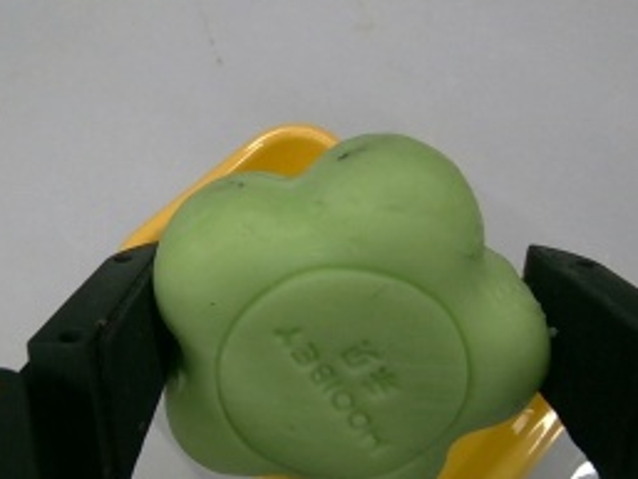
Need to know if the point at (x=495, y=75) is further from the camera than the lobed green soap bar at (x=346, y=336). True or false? True
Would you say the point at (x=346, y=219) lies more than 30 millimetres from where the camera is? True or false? True
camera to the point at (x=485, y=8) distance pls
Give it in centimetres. 26.4 centimetres
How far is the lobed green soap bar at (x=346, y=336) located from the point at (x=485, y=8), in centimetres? 24.1 centimetres
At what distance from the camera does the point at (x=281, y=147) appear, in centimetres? 18.9 centimetres
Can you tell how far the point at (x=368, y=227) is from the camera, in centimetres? 6.8 centimetres
